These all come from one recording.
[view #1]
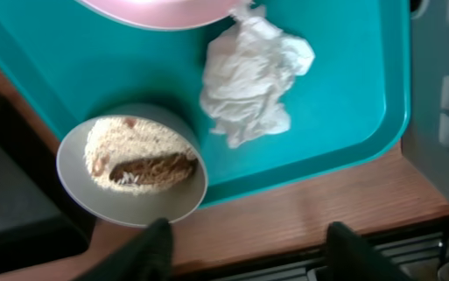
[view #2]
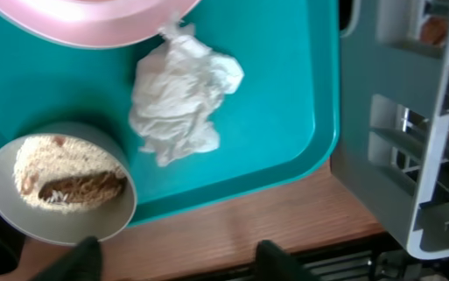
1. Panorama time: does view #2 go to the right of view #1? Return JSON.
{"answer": "yes"}
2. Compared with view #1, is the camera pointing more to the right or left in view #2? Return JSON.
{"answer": "right"}
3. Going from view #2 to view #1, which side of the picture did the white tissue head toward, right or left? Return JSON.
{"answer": "right"}
